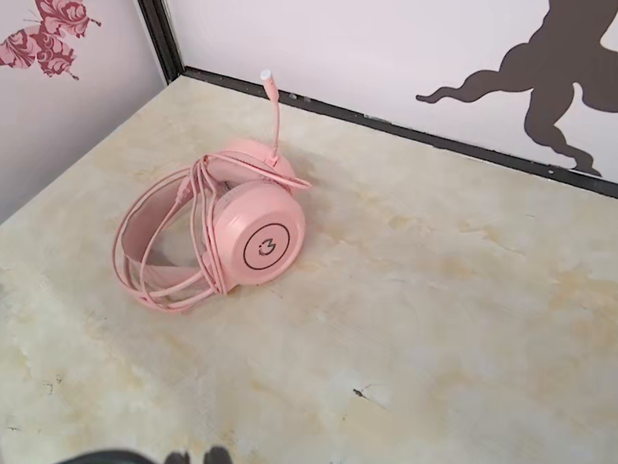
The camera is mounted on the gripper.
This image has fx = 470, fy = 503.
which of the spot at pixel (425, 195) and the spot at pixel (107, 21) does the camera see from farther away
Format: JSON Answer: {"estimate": "spot at pixel (107, 21)"}
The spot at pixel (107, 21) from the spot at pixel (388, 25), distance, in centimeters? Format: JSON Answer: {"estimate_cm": 45.4}
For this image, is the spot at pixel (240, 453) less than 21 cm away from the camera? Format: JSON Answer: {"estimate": false}
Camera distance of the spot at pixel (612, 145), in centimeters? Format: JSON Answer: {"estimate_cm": 54.1}
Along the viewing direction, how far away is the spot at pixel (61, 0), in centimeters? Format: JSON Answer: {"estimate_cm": 63.4}
